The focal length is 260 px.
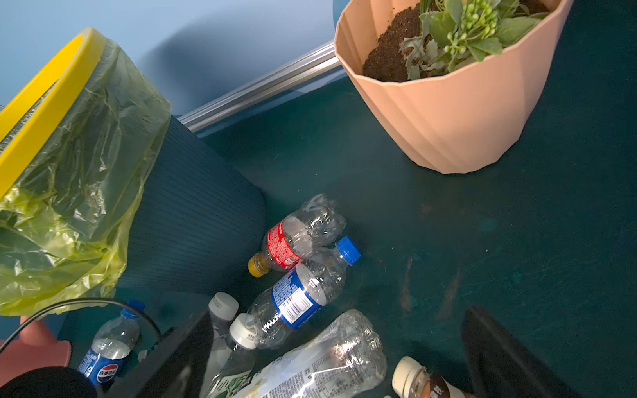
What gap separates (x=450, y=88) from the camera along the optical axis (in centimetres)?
18.1

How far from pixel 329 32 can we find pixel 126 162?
362mm

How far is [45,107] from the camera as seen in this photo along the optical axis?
7.94 inches

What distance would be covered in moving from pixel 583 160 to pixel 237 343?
0.434 meters

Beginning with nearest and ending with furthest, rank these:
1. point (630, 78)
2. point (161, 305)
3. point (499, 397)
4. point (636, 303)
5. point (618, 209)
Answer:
point (499, 397) → point (636, 303) → point (618, 209) → point (630, 78) → point (161, 305)

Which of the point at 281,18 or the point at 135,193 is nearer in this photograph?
the point at 135,193

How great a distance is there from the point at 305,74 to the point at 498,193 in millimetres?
346

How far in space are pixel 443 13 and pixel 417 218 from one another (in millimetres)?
216

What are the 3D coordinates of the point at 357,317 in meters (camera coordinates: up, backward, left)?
(-0.114, -0.286, -0.043)

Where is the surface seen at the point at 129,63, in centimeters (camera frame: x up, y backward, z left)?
(13.8, -28.0, 20.4)

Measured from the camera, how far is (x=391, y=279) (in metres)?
0.322

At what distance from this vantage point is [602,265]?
23.1 centimetres

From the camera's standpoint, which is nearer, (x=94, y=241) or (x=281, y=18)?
(x=94, y=241)

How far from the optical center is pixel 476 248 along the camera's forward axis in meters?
0.287

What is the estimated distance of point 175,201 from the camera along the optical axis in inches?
12.22

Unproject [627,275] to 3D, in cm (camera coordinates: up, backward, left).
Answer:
(-6.2, -22.2, -26.6)

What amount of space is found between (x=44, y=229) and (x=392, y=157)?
0.375 meters

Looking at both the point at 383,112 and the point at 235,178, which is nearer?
the point at 383,112

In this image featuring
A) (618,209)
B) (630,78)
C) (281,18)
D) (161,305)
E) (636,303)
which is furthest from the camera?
(161,305)

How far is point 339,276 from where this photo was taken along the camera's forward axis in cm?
32.7

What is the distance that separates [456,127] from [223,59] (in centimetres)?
44.6

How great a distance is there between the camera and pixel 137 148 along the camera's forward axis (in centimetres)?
26.2

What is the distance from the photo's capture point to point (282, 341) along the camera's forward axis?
32.7 cm
